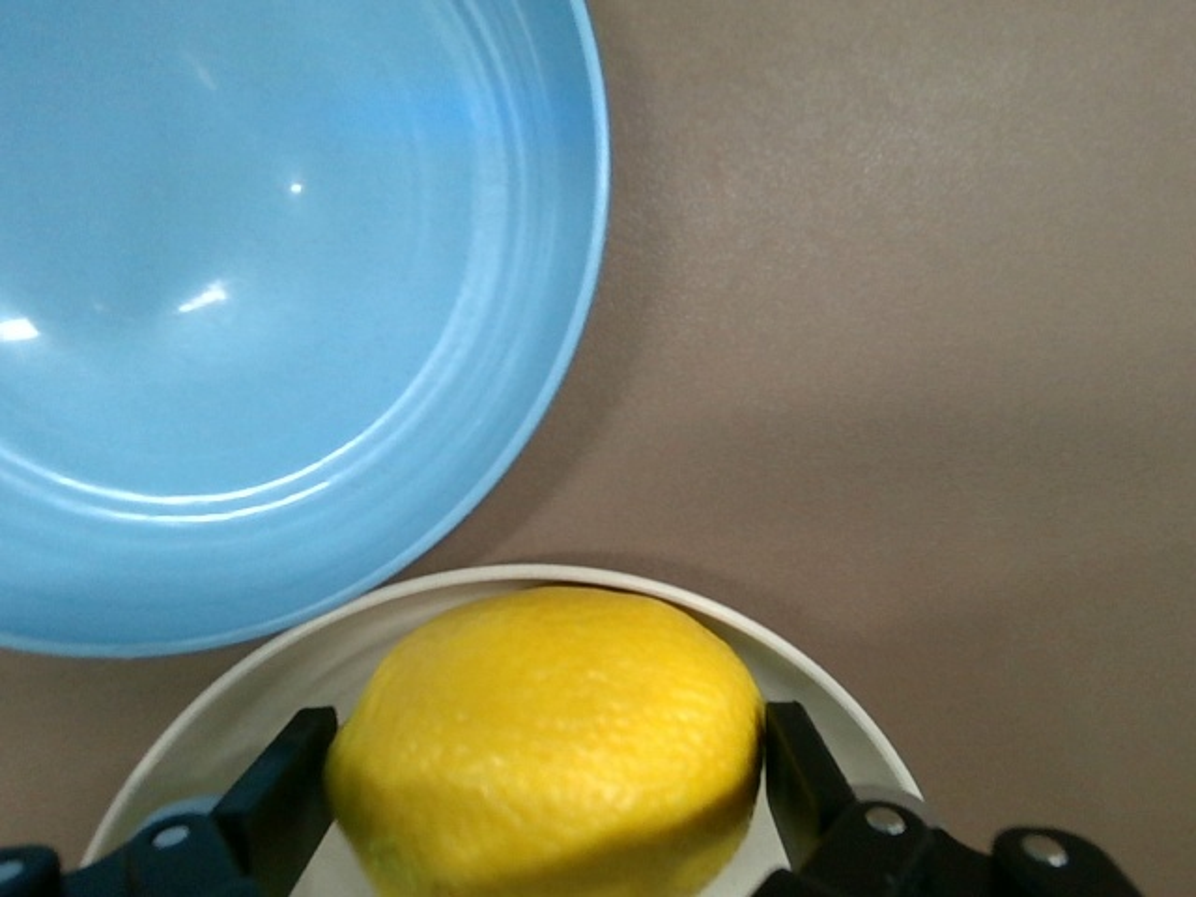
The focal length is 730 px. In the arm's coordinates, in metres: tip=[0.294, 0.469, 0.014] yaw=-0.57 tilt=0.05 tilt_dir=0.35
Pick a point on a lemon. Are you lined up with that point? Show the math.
Lemon: at (550, 740)
Where the gripper would land: (555, 714)
Offset right in the picture ≈ 0.001 m
Offset up in the picture ≈ 0.016 m (measured parallel to the ground, though from here the point appears below the landing spot)
Picture right, in the arm's axes = (cos(yaw), sin(yaw)) = (cos(-0.57), sin(-0.57)) = (0.842, -0.540)
Picture up, in the arm's axes = (-sin(yaw), cos(yaw)) = (0.540, 0.842)
Move = offset right · picture right + offset up · picture up = 0.001 · (0.842, -0.540) + 0.016 · (0.540, 0.842) = (0.009, 0.013) m
Goal = tip + move = (0.294, 0.469) + (0.009, 0.013) = (0.303, 0.482) m
Length of the move = √(0.009² + 0.013²) = 0.016 m
Lined up (within 0.02 m)? 0.016 < 0.02, so yes
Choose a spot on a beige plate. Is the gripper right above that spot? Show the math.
Beige plate: at (840, 720)
Where the gripper would land: (555, 714)
Offset right in the picture ≈ 0.065 m
Offset up in the picture ≈ -0.003 m
Picture right, in the arm's axes = (cos(yaw), sin(yaw)) = (cos(-0.57), sin(-0.57)) = (0.842, -0.540)
Picture up, in the arm's axes = (-sin(yaw), cos(yaw)) = (0.540, 0.842)
Move = offset right · picture right + offset up · picture up = 0.065 · (0.842, -0.540) + (-0.003) · (0.540, 0.842) = (0.053, -0.038) m
Goal = tip + move = (0.294, 0.469) + (0.053, -0.038) = (0.347, 0.431) m
Length of the move = √(0.053² + (-0.038)²) = 0.065 m
Lined up (within 0.02 m)? 0.065 ≥ 0.02, so no
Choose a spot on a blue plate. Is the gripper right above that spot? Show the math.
Blue plate: at (279, 281)
Where the gripper would land: (555, 714)
Offset right in the picture ≈ -0.061 m
Offset up in the picture ≈ 0.100 m
Picture right, in the arm's axes = (cos(yaw), sin(yaw)) = (cos(-0.57), sin(-0.57)) = (0.842, -0.540)
Picture up, in the arm's axes = (-sin(yaw), cos(yaw)) = (0.540, 0.842)
Move = offset right · picture right + offset up · picture up = -0.061 · (0.842, -0.540) + 0.100 · (0.540, 0.842) = (0.003, 0.117) m
Goal = tip + move = (0.294, 0.469) + (0.003, 0.117) = (0.297, 0.586) m
Length of the move = √(0.003² + 0.117²) = 0.117 m
Lined up (within 0.02 m)? 0.117 ≥ 0.02, so no
